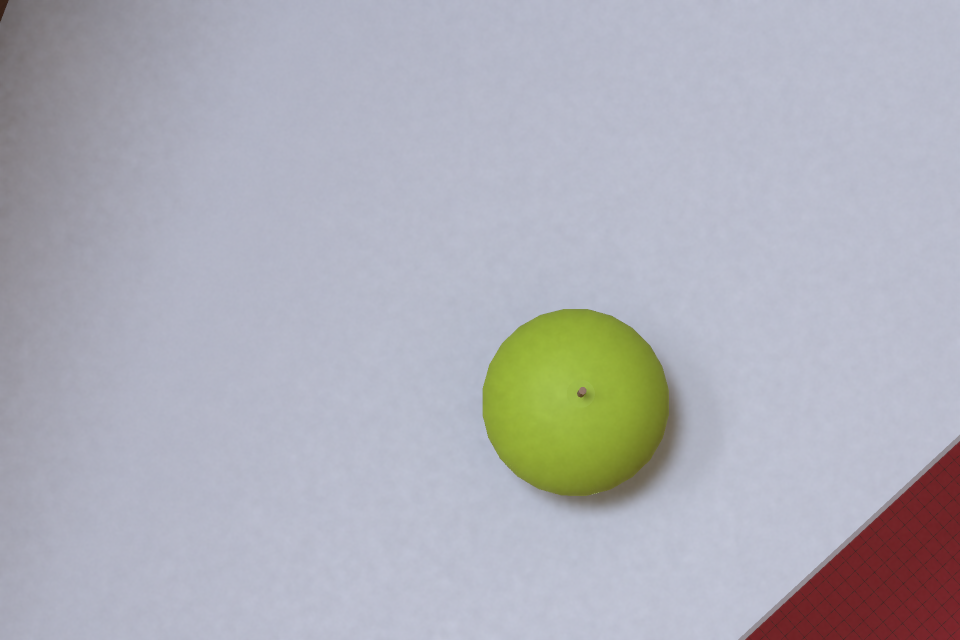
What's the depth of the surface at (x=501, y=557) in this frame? Seen from the camera, the surface at (x=501, y=557) lies at a depth of 62.9 cm.
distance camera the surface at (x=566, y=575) The surface at (x=566, y=575) sits 62.9 cm from the camera.
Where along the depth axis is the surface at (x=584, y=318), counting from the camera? Seen from the camera, the surface at (x=584, y=318) lies at a depth of 59.3 cm.
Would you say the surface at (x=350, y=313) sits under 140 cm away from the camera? Yep.
